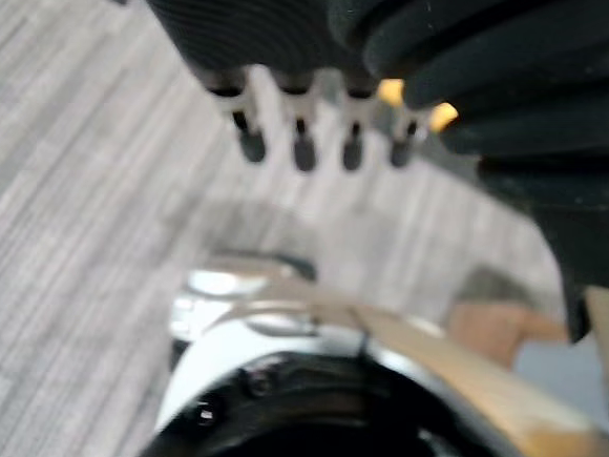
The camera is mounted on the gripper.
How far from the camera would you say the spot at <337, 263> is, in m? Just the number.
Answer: 0.601
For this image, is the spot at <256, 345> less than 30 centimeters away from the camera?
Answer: Yes
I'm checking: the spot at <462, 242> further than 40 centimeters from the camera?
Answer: Yes
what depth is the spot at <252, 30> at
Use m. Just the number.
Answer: 0.079
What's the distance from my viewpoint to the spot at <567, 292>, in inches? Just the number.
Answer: 5.7
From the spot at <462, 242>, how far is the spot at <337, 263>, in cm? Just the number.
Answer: 29.2
